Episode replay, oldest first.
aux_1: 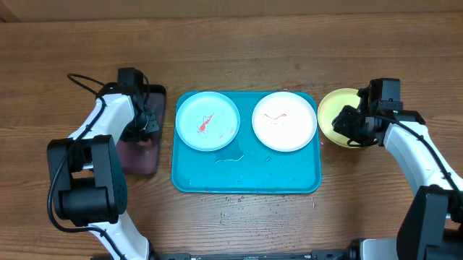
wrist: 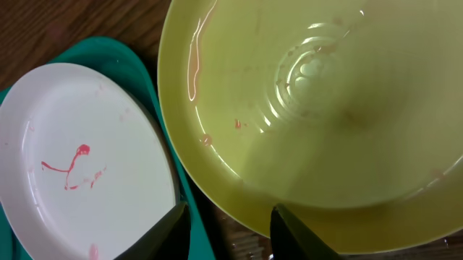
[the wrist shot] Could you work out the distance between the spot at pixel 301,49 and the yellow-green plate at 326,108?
0.037 m
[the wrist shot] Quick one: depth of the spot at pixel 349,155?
0.133 m
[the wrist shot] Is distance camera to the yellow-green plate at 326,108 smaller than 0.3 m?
yep
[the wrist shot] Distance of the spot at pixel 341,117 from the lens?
0.132 m
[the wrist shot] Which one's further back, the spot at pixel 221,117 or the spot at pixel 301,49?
the spot at pixel 221,117
